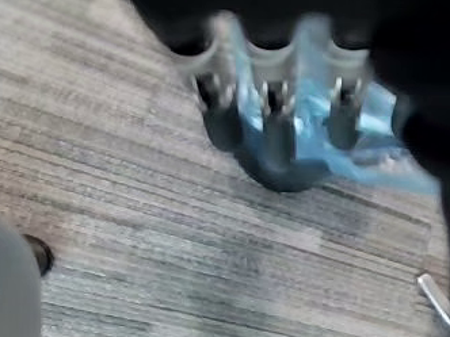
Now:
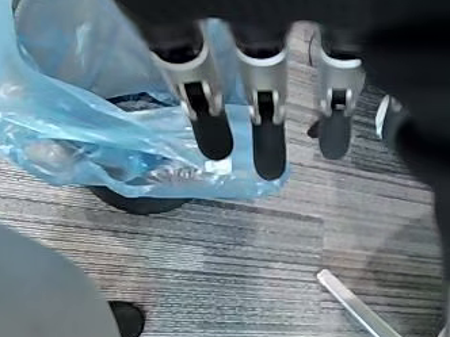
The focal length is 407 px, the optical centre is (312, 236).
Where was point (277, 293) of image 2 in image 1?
[378, 287]
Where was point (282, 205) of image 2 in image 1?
[396, 204]
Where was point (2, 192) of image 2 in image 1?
[165, 149]
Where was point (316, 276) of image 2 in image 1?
[417, 279]
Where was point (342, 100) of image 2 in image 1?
moved
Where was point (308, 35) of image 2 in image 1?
hidden
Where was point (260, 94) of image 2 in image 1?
moved
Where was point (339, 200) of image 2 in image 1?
hidden
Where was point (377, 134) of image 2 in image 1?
out of view
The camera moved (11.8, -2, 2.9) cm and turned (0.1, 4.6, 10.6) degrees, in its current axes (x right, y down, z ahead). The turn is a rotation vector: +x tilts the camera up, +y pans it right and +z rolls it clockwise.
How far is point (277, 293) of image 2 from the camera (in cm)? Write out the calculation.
Match in image 1: (378, 287)
Lens distortion: small
Corrected for the turn = (378, 287) rotated by (-0.1, -4.6, -10.6) degrees = (353, 277)
Parallax in x = 353 - 277 = 76 px
Pixels from centre = 353 - 312 = 41 px
Depth = (focal length · move right - pixels from centre · move ahead) / parallax = (407 · 11.8 - 41 · 2.9) / 76 = (4802.6 - 118.9) / 76 = 4683.7 / 76 = 61.6 cm
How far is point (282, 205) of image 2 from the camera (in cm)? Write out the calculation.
Match in image 1: (396, 204)
Lens distortion: small
Corrected for the turn = (396, 204) rotated by (-0.1, -4.6, -10.6) degrees = (355, 193)
Parallax in x = 355 - 282 = 73 px
Pixels from centre = 355 - 312 = 43 px
Depth = (focal length · move right - pixels from centre · move ahead) / parallax = (407 · 11.8 - 43 · 2.9) / 73 = (4802.6 - 124.7) / 73 = 4677.9 / 73 = 64.1 cm
